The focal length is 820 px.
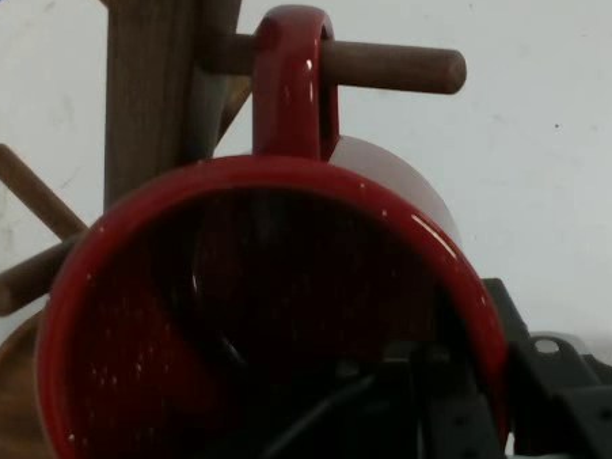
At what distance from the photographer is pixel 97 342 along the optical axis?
0.622ft

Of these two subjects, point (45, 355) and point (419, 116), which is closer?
point (45, 355)

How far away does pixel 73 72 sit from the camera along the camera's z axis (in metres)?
0.530

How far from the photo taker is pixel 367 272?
220 mm

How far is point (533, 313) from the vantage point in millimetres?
509

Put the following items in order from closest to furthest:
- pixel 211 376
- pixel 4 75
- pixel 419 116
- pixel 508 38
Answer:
pixel 211 376 → pixel 4 75 → pixel 419 116 → pixel 508 38

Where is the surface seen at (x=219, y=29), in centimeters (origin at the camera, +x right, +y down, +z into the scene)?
(-1.9, -4.4, 18.2)

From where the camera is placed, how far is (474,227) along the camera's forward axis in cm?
54.0

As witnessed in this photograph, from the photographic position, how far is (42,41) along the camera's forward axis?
0.538 metres

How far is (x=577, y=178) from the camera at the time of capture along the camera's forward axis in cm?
58.7

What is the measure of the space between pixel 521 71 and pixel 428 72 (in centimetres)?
49.6

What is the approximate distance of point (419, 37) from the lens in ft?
2.082

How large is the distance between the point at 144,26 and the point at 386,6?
1.628 feet

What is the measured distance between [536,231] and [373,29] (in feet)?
0.663

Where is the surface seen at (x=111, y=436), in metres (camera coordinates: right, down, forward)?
(-0.044, 0.048, 0.191)

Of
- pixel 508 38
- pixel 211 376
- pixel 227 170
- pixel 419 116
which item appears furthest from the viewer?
pixel 508 38

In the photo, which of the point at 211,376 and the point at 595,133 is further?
the point at 595,133

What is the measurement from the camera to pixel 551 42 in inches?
26.32

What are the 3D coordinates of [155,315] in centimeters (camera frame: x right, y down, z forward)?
(-3.9, 2.2, 21.4)

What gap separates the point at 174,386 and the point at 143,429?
0.017 m

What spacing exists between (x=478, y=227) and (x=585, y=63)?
214mm

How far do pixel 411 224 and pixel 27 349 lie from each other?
310 mm

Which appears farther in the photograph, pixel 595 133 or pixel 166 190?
pixel 595 133
